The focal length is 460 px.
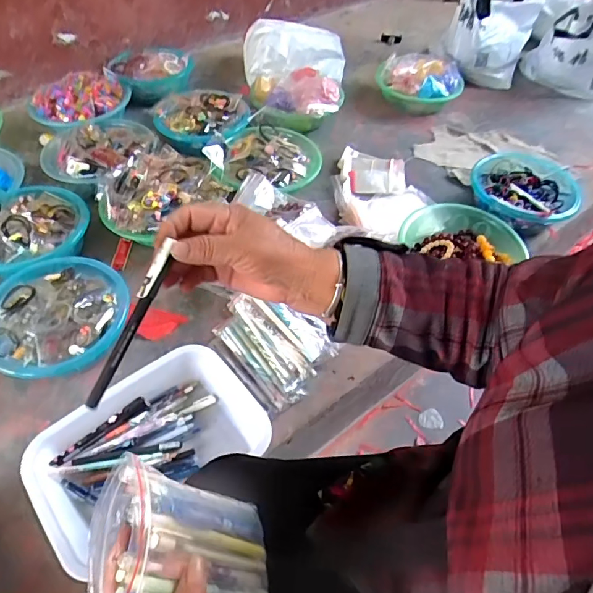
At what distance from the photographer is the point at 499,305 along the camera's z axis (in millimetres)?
388

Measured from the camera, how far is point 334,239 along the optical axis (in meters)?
0.852

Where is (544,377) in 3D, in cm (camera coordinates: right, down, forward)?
(15.9, 5.2, 29.4)

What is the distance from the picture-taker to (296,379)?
27.50 inches

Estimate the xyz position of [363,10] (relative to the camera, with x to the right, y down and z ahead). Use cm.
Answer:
(25.3, -108.2, 173.0)

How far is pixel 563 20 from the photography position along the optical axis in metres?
1.191

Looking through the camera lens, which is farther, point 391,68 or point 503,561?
point 391,68

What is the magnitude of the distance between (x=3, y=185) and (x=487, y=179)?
107.3 cm

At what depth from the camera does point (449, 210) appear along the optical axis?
942 mm

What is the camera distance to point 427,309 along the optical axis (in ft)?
1.273

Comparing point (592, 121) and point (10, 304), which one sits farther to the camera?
point (592, 121)

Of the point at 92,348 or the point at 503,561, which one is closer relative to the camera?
the point at 503,561

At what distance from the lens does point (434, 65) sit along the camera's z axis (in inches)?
48.37

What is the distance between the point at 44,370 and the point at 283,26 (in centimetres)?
106.9

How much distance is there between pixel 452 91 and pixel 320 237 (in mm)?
685

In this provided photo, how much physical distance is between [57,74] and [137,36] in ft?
0.905

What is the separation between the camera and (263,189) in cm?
92.2

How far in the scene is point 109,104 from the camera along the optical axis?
44.55 inches

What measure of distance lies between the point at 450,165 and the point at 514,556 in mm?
1049

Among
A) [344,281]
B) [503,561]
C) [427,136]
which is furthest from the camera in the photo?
[427,136]

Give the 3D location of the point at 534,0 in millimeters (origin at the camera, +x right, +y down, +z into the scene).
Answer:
(734, -911, 1411)

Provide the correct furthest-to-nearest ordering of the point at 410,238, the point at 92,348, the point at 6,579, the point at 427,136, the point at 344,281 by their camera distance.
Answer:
the point at 427,136
the point at 410,238
the point at 92,348
the point at 6,579
the point at 344,281

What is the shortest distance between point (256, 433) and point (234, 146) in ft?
2.172
